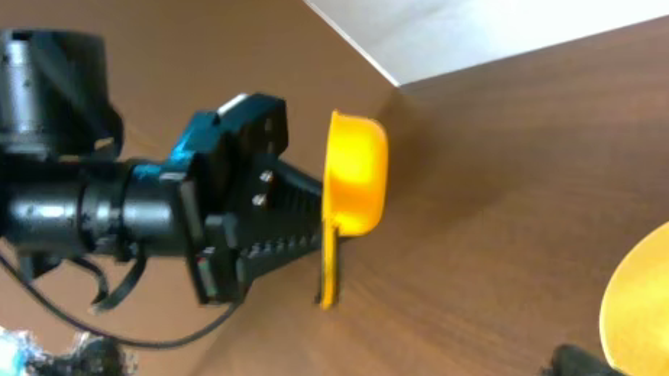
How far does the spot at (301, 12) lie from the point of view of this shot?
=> 953 mm.
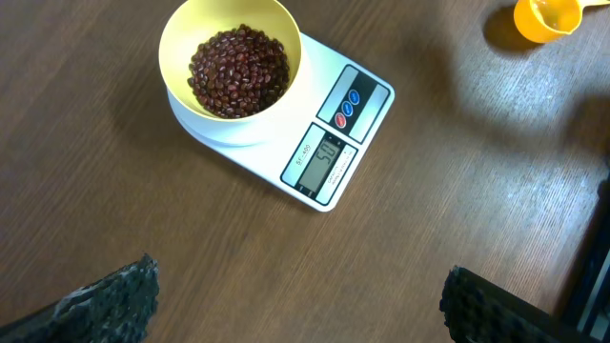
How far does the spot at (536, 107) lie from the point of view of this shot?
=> 345 mm.
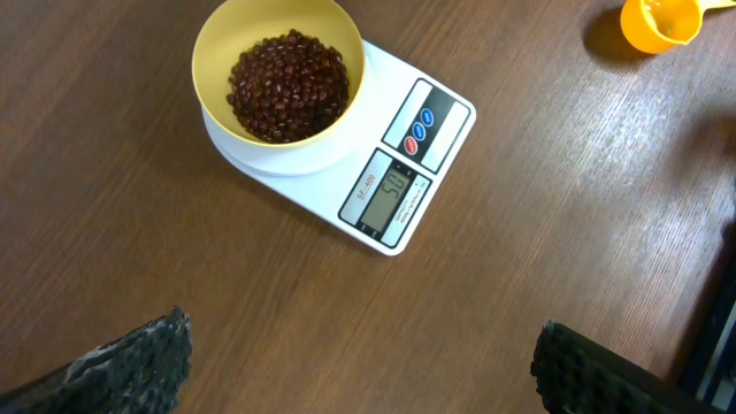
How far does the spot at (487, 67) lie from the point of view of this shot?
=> 351 mm.
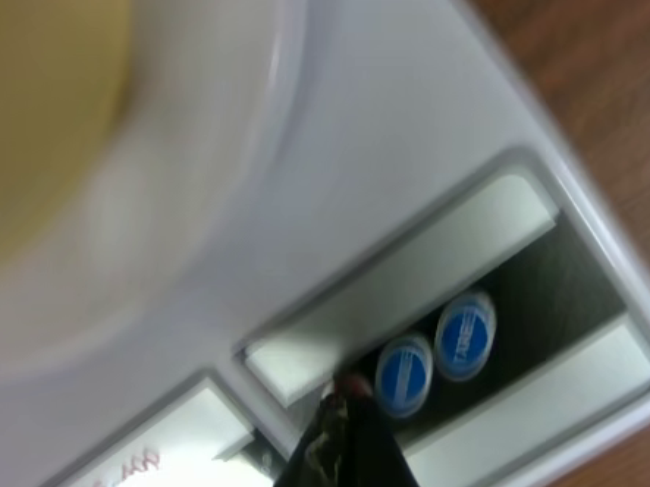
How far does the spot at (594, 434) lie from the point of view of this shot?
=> 92 mm.
